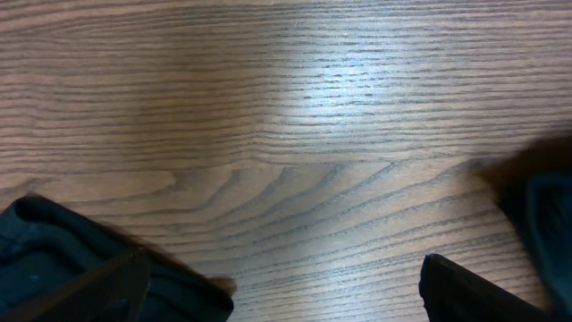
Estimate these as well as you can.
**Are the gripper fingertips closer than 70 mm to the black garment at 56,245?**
No.

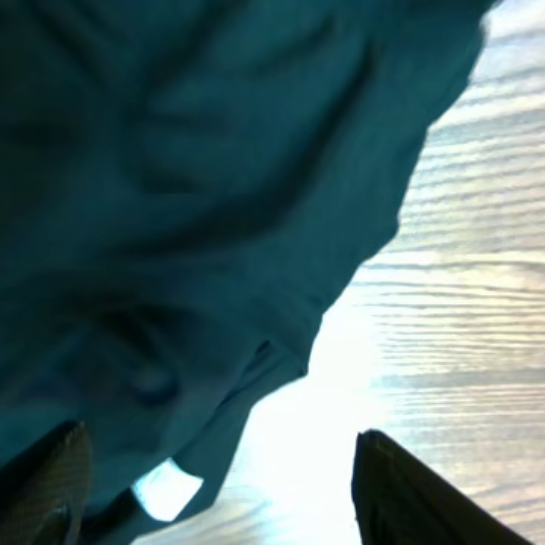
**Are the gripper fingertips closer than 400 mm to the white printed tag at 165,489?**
Yes.

